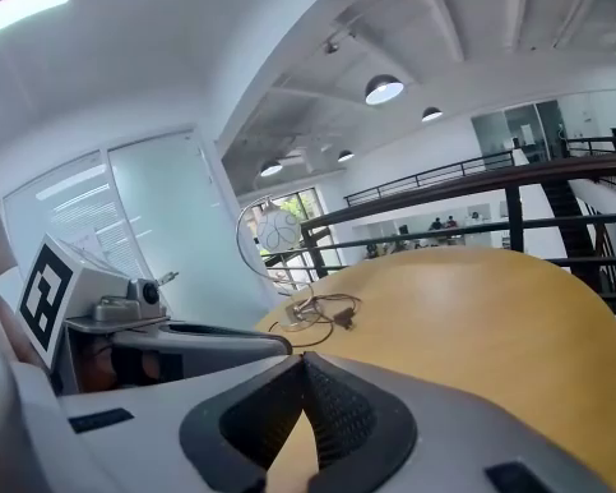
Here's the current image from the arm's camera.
Measured in 3D, the distance from the spot at <348, 253> to the spot at <299, 300> is 16.7 feet.
The distance from the camera to the spot at <132, 204> is 4.3 feet.
The distance from the spot at <320, 165> to the spot at <146, 282> is 17.9 feet.
The actual distance between the spot at <313, 193> and the spot at <308, 323> is close to 19.6 feet.
Looking at the spot at <308, 323> and the spot at <320, 165>, the one further back is the spot at <320, 165>.
The range from the camera to the spot at <348, 253> is 18.5 feet.
